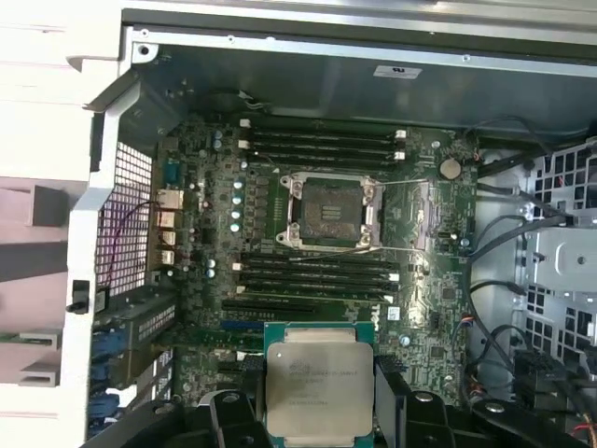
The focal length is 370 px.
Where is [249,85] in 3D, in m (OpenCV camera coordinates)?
(-0.040, -0.116, 0.298)

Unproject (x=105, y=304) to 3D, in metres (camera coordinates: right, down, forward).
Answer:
(-0.121, 0.048, 0.230)

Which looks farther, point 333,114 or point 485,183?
point 485,183

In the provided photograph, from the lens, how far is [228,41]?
0.213 m

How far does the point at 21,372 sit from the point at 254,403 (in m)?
0.358

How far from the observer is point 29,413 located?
375mm

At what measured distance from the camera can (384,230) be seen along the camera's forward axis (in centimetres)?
36.5

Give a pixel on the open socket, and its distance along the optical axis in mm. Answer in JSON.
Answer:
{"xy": [332, 212], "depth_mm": 361}

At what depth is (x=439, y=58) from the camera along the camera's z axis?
216 millimetres

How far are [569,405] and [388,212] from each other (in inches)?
8.42

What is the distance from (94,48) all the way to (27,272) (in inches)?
8.08

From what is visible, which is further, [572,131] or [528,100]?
[572,131]

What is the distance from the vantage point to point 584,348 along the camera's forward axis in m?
0.286

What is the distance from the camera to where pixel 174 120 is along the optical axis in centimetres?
30.2

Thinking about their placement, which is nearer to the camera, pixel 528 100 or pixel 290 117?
pixel 528 100

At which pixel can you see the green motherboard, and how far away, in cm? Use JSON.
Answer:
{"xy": [279, 232], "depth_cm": 36.3}

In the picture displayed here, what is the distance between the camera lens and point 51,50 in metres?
0.379

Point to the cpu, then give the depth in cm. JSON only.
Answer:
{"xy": [319, 383], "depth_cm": 14.3}

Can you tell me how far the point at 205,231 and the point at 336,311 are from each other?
150 millimetres

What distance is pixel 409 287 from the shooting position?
1.196ft
